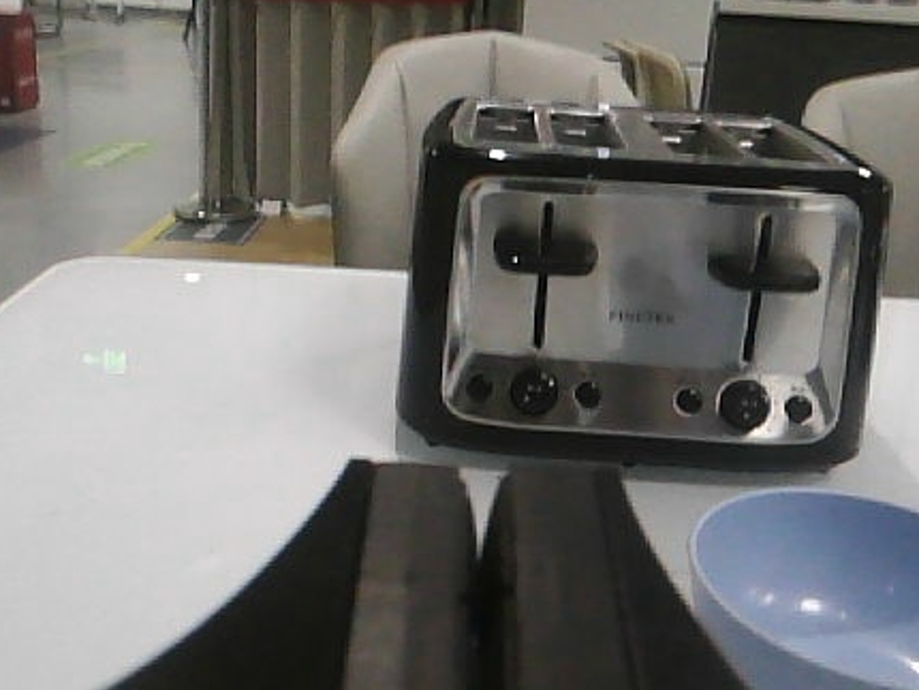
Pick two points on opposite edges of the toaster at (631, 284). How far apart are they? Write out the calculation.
True size: about 25.2 cm
Opposite edges: (410, 266), (877, 305)
Apparent size = sqrt((877 - 410)^2 + (305 - 266)^2) = 469 px
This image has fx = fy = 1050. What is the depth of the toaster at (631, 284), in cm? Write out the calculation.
Depth = focal length * true size / apparent size = 1050 * 25.2 / 469 = 56.4 cm
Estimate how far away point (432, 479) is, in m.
0.112
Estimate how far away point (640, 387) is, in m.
0.576
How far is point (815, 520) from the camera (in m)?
0.462
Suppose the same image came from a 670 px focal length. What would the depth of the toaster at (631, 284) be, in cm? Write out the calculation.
Depth = focal length * true size / apparent size = 670 * 25.2 / 469 = 36.0 cm
